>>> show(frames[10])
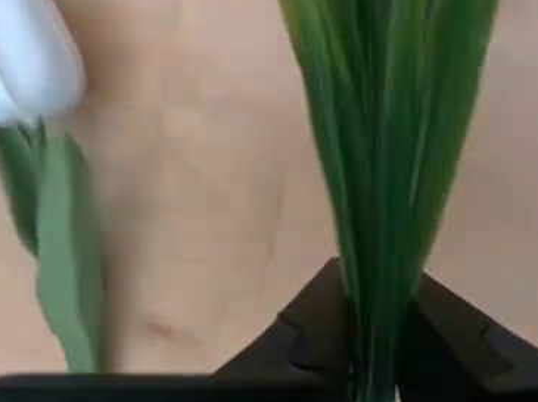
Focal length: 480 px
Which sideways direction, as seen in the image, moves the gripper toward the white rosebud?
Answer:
left
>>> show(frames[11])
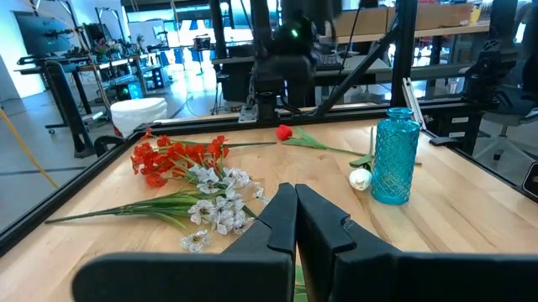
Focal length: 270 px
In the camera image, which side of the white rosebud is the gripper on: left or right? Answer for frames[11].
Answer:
left
